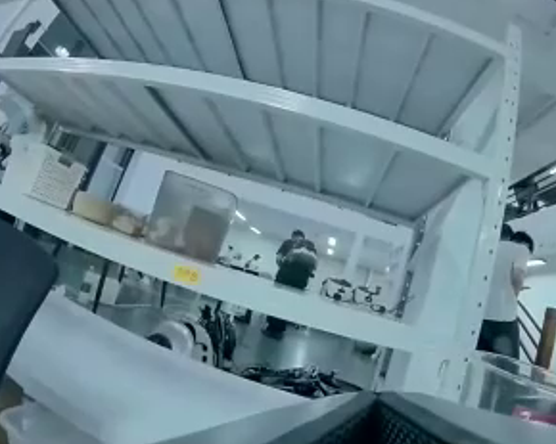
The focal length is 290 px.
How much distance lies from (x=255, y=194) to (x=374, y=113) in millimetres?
4778

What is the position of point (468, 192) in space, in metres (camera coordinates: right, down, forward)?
(0.474, -0.088, 0.626)

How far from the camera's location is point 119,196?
17.203 feet

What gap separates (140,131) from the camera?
118.5 centimetres

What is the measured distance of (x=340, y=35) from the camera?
34.32 inches

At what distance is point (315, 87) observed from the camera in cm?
118.4

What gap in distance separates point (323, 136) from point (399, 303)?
0.692m

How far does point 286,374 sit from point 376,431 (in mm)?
1875

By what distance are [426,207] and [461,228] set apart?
0.293 meters

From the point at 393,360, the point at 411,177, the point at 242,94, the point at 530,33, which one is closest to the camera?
the point at 242,94

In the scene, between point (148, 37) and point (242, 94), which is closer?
point (242, 94)

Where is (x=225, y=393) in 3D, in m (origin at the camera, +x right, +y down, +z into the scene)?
(-0.203, 0.558, 0.899)

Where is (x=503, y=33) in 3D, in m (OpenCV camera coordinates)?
(1.135, -1.114, 1.141)

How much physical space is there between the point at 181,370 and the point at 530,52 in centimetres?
226.3

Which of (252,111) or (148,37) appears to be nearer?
(252,111)

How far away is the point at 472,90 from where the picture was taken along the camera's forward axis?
78.3 centimetres

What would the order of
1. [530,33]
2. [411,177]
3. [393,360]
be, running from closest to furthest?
[411,177], [393,360], [530,33]

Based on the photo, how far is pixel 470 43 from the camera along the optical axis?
623mm

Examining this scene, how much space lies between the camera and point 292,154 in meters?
0.933

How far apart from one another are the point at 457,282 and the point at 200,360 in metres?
1.108

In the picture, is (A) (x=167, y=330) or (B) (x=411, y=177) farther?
(A) (x=167, y=330)

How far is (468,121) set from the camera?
31.76 inches

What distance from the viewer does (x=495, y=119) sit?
580 mm
